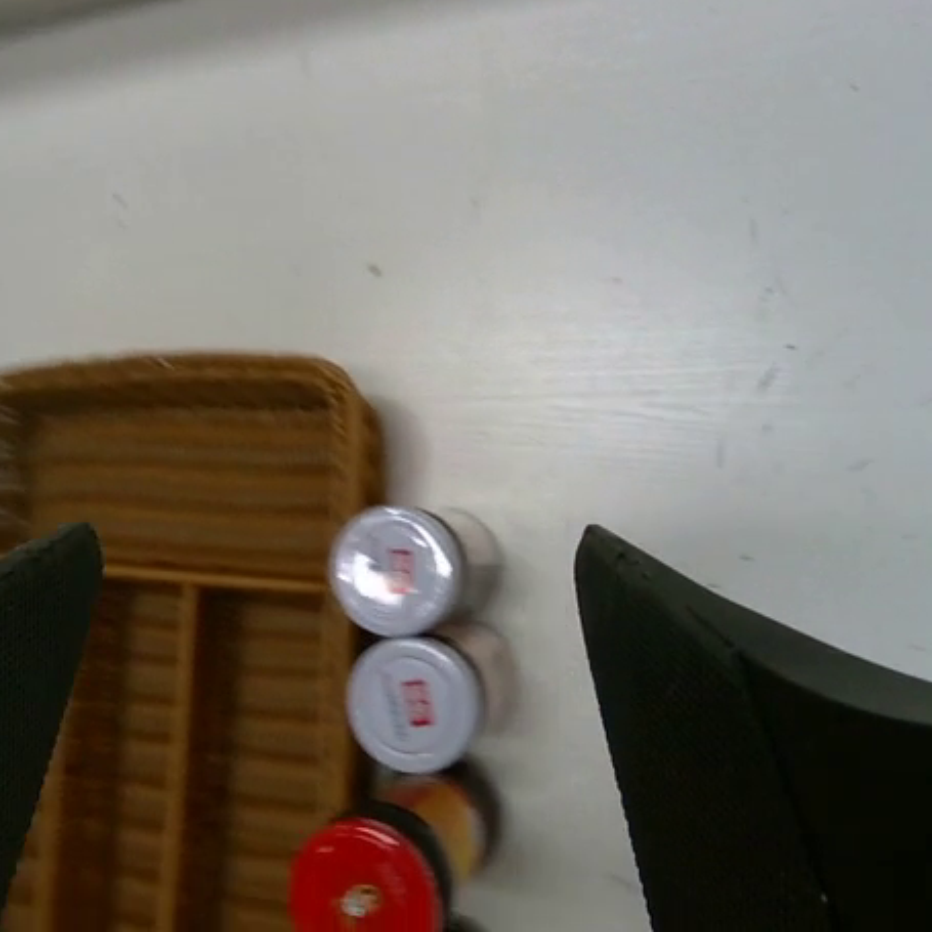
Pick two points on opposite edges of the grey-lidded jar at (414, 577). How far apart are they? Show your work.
Physical span ≈ 5.8 cm
Edge pixels: (414, 509), (414, 633)
Span in pixels = 633 - 509 = 124 px
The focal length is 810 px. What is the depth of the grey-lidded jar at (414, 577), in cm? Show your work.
Distance from the camera = focal length × physical span / span in pixels = 810 × 5.8 / 124 = 37.9 cm
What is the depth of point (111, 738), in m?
0.524
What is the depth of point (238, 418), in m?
0.522
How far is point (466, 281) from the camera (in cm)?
48.4
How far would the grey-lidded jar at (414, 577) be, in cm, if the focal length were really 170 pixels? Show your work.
Distance from the camera = focal length × physical span / span in pixels = 170 × 5.8 / 124 = 8.0 cm
